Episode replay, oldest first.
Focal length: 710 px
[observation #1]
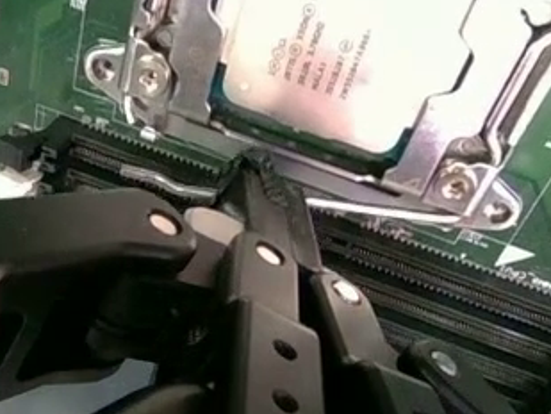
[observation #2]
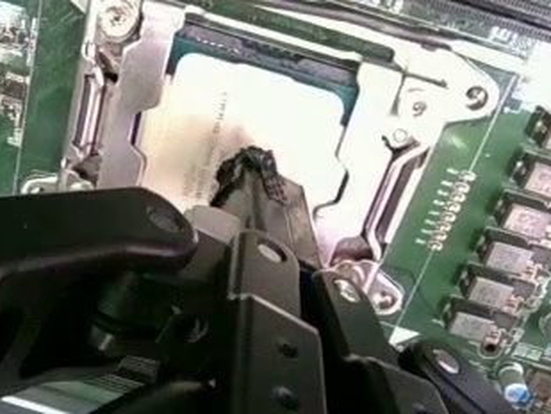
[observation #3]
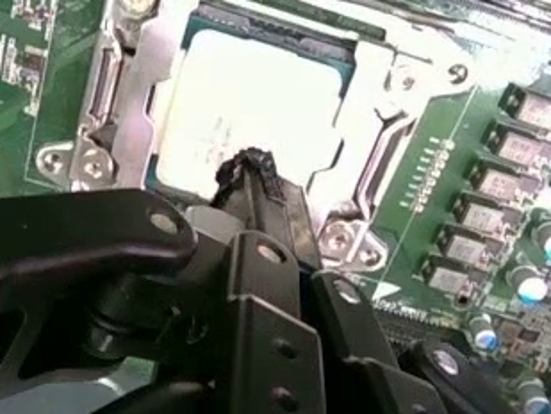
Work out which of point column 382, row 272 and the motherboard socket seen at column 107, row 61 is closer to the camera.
motherboard socket seen at column 107, row 61

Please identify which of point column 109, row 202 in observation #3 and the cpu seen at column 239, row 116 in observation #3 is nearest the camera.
point column 109, row 202 in observation #3

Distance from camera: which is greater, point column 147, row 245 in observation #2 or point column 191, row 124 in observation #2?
point column 191, row 124 in observation #2

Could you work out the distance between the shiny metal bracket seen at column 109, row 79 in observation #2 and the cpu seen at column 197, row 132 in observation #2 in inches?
0.9

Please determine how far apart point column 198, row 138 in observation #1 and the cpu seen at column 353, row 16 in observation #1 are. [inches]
1.8

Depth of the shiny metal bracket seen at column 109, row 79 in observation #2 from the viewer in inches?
6.5

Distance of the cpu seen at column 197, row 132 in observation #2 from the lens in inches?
6.5

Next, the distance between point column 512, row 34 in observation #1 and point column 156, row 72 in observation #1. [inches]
2.8

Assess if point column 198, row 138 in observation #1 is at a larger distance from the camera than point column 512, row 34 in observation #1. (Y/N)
Y

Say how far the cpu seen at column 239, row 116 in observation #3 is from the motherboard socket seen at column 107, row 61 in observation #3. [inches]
1.4

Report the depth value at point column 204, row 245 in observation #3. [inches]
4.9

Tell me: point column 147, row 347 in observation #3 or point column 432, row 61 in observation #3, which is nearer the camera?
point column 147, row 347 in observation #3

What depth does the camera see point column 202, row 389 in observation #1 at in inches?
3.6

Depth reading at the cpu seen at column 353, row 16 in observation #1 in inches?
5.5

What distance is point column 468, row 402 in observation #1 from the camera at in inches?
4.5

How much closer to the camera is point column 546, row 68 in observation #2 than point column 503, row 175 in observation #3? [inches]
1.1

